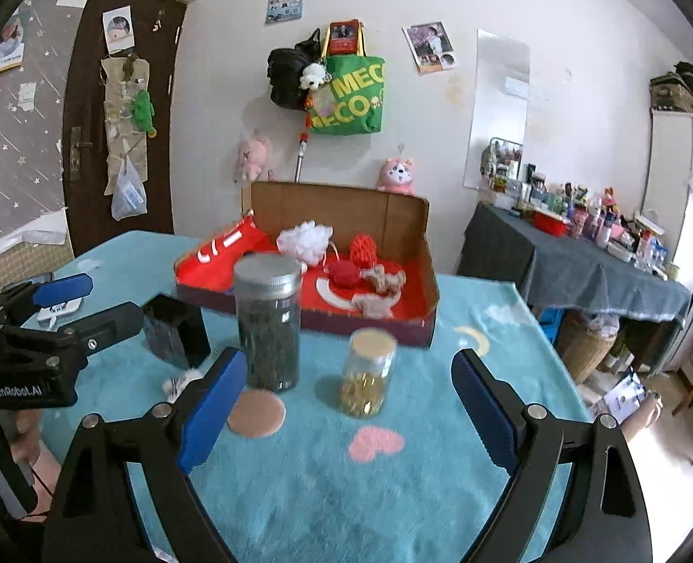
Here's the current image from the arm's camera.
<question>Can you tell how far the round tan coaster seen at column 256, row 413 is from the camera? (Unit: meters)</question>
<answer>approximately 0.228 meters</answer>
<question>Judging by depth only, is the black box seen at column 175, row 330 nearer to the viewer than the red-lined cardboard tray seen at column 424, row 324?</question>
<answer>yes</answer>
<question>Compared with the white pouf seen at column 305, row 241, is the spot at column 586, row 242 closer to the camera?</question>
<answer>no</answer>
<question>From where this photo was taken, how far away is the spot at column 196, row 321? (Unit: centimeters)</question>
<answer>approximately 26.3 centimeters</answer>
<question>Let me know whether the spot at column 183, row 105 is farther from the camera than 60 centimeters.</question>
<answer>yes</answer>
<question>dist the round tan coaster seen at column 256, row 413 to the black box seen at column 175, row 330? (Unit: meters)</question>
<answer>approximately 0.110 meters</answer>
